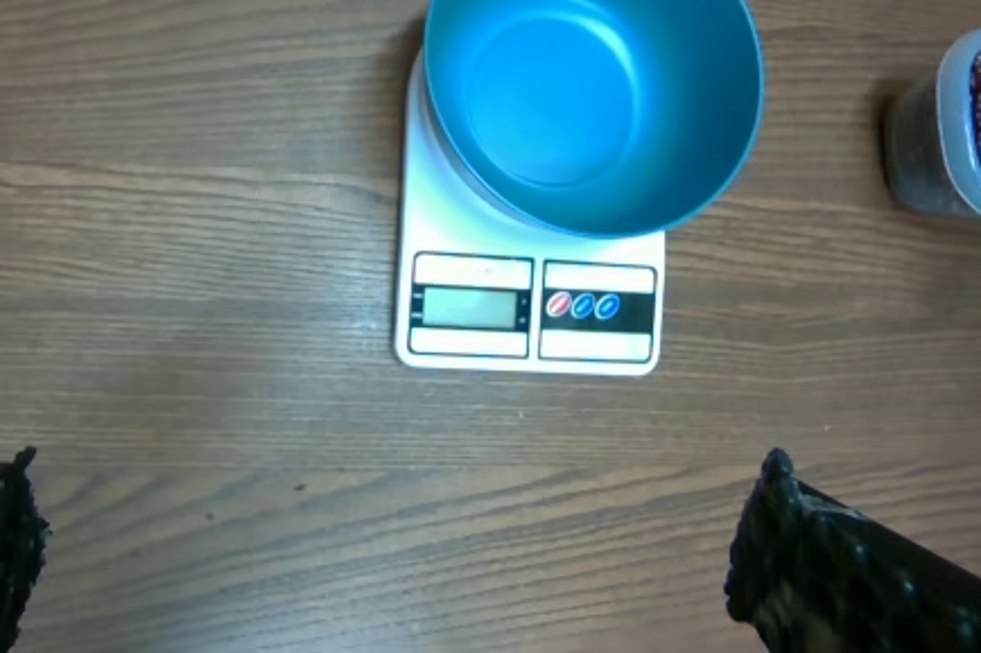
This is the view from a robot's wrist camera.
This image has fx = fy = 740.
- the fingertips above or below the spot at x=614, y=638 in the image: above
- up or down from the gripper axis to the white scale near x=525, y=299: down
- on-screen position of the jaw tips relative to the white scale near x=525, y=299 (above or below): below
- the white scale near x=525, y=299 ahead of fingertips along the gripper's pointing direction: 11.1 inches
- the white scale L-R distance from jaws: right 2.7 inches
